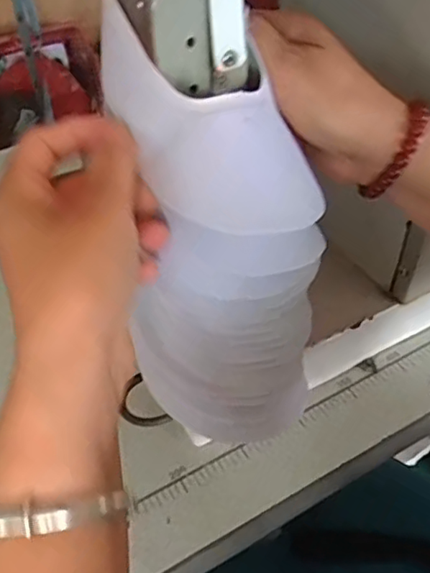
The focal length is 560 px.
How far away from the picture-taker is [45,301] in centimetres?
19.7

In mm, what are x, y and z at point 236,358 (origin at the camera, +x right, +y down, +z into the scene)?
(12, 39, 305)

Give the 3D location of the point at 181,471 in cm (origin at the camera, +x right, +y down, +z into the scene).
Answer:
(-2.4, 13.1, 40.1)

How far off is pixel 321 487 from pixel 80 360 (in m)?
0.261

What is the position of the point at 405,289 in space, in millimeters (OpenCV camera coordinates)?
(144, 2, 429)

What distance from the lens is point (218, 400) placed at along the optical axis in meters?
0.317

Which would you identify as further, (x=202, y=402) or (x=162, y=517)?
(x=162, y=517)

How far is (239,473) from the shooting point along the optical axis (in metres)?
0.401

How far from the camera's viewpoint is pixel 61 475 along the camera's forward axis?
0.619 feet

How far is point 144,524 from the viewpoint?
373 millimetres

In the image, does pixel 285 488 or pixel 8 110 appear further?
pixel 8 110

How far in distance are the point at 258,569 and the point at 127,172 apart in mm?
451

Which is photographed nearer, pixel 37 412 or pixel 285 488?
pixel 37 412

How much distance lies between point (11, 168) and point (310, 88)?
5.81 inches

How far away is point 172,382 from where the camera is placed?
0.326 metres

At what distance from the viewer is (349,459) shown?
40.9cm

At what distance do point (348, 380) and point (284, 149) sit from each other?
0.250m

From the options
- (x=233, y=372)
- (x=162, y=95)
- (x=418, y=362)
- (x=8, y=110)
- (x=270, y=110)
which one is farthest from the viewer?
(x=8, y=110)

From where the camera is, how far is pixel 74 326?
7.81 inches

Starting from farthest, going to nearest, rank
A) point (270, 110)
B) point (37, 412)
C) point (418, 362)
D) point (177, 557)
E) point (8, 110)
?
1. point (8, 110)
2. point (418, 362)
3. point (177, 557)
4. point (270, 110)
5. point (37, 412)

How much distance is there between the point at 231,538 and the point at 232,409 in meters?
0.113

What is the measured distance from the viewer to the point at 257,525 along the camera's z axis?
0.383 meters
